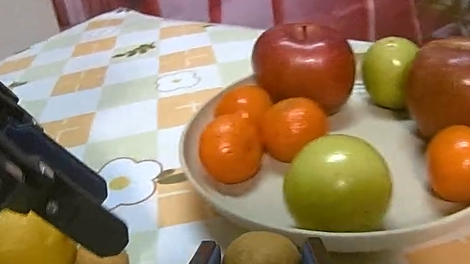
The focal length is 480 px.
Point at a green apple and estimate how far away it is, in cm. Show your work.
Pixel: (338, 186)
Endpoints: (284, 182), (391, 182)
Size in pixels = 391 − 284 = 107 px
Actual size ≈ 4.5 cm
Distance = focal length × actual size / size in pixels = 480 × 4.5 / 107 = 20.2 cm
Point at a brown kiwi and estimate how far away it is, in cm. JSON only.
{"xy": [259, 261], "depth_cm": 13.7}
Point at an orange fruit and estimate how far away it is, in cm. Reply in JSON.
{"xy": [459, 154], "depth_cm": 20.9}
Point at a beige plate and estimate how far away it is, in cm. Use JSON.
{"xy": [409, 229], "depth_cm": 17.8}
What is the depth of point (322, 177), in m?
0.194
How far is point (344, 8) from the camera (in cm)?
94.0
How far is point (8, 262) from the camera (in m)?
0.179
